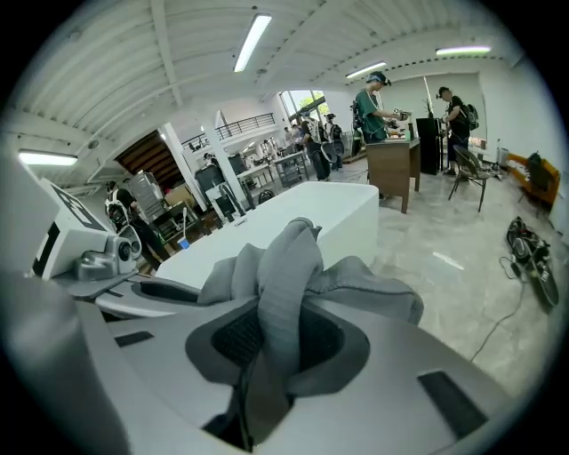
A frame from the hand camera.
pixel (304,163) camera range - 3.32 m.
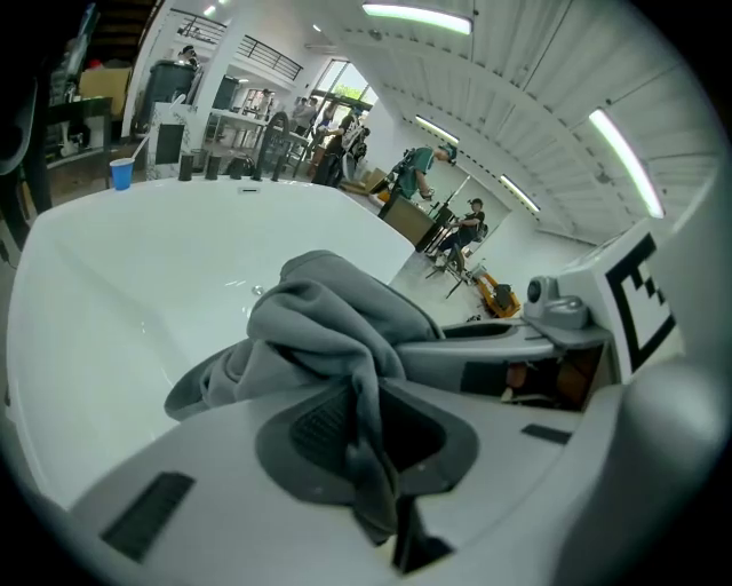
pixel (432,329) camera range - 0.12 m.
